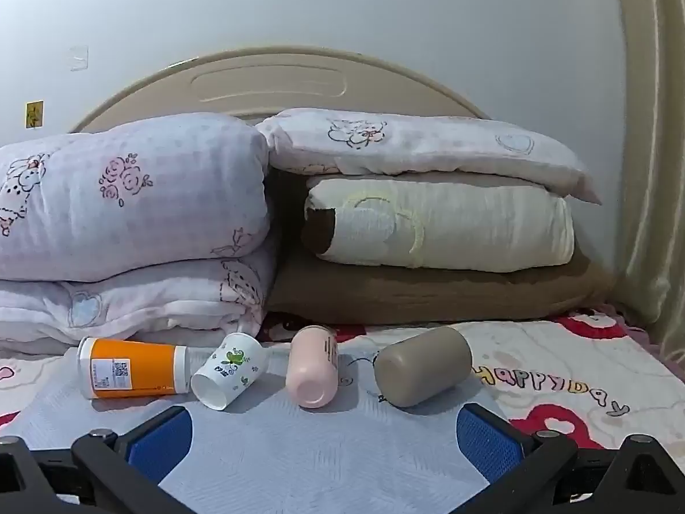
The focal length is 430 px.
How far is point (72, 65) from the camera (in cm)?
100.1
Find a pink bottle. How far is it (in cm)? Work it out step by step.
Pixel: (313, 350)
Opposite edges: (287, 366), (336, 366)
Span in pixels = 336 - 287 = 49 px
Real span: about 5.7 cm
Depth = focal length * real span / span in pixels = 430 * 5.7 / 49 = 50.0 cm
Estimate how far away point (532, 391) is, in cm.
55.7
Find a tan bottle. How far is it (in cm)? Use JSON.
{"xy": [421, 366], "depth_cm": 47.2}
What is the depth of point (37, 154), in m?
0.583
